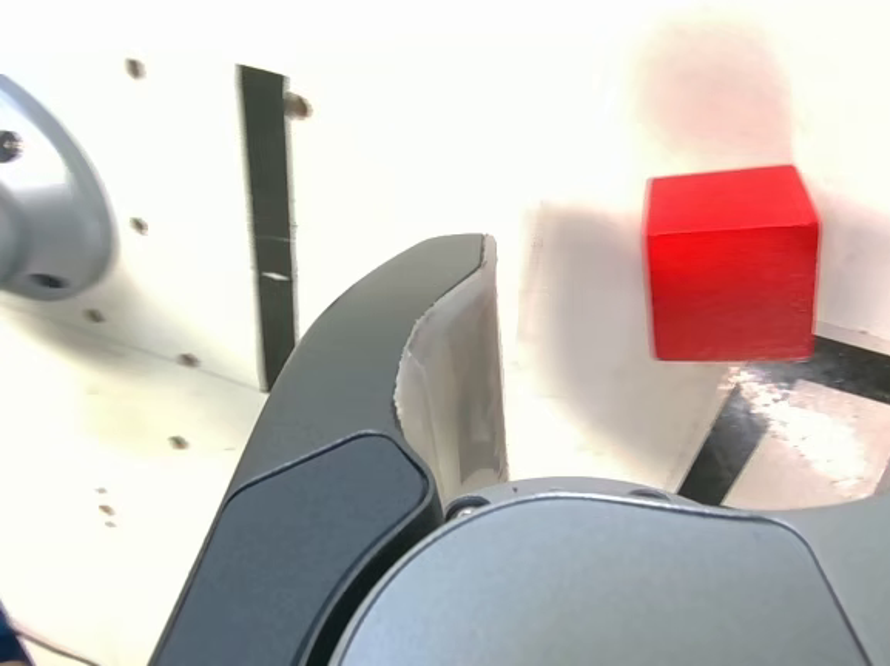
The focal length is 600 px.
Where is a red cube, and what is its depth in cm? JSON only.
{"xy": [731, 238], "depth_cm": 14.6}
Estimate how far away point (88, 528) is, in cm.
41.1
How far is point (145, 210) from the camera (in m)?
0.244
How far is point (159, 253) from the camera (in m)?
0.255
